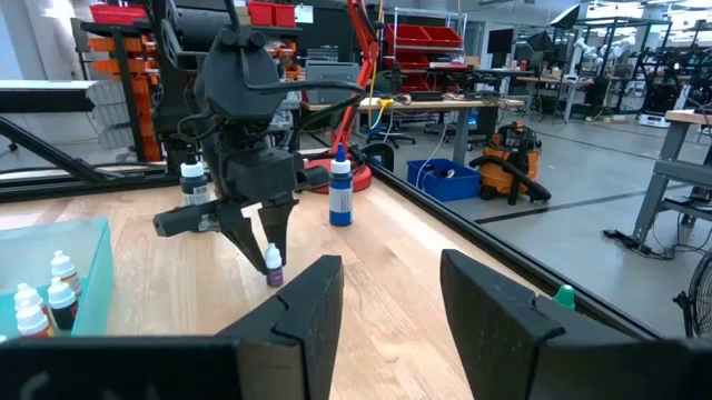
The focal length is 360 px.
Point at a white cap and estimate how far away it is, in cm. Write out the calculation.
Location: (60, 293)
Edges: (52, 279), (65, 306)
Size in the image = sqrt((65 - 52)**2 + (306 - 279)**2) = 30 px
Actual size ~ 2.6 cm
Distance = focal length * actual size / size in the image = 360 * 2.6 / 30 = 31.2 cm
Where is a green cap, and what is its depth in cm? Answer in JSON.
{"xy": [567, 290], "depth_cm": 19.9}
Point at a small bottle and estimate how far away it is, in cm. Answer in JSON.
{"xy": [342, 178], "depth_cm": 51.1}
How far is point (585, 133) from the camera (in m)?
5.141
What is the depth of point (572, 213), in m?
2.807
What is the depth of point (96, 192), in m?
0.629
